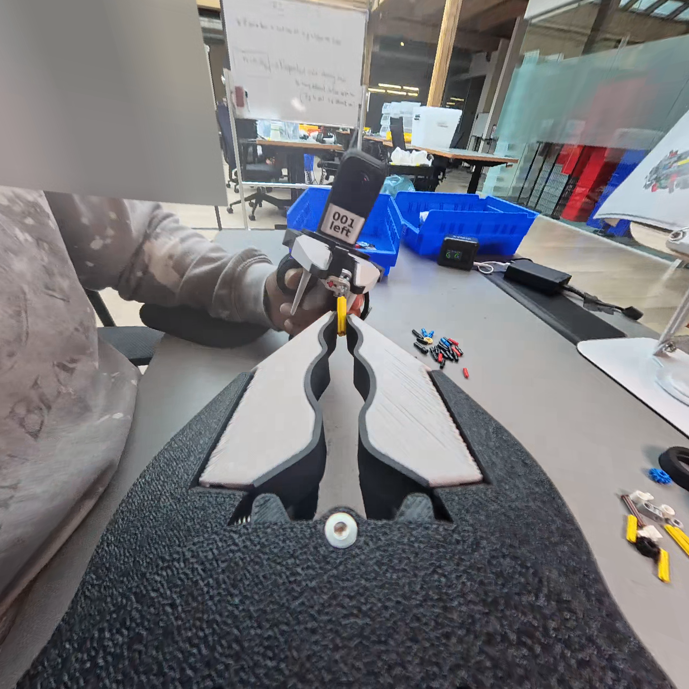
1. Who is nearer to the camera, the spot at pixel [541, 429] or the spot at pixel [330, 18]?
[1] the spot at pixel [330, 18]
[2] the spot at pixel [541, 429]
[2]
2. I wonder if the spot at pixel [431, 312] is further away from the camera than the spot at pixel [626, 291].
[1] Yes
[2] No
[2]
3. Is the spot at pixel [623, 241] further away from the camera than the spot at pixel [380, 146]?
[1] No
[2] Yes
[1]
4. Report the depth value at the spot at pixel [652, 1].
[1] 3.28 m
[2] 5.35 m
[1]
5. Not the pixel distance, the real one: how far is the spot at pixel [541, 429] from the spot at pixel [626, 291]?
[1] 8.66 m
[2] 1.70 m
[3] 2.93 m
[4] 5.04 m
[3]
